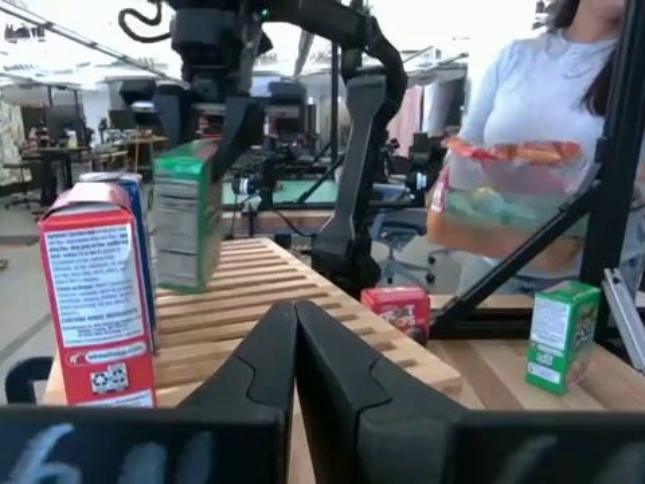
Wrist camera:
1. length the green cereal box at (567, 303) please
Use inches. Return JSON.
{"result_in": 5.3}
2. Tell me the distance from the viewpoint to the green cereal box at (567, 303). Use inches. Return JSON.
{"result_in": 19.4}
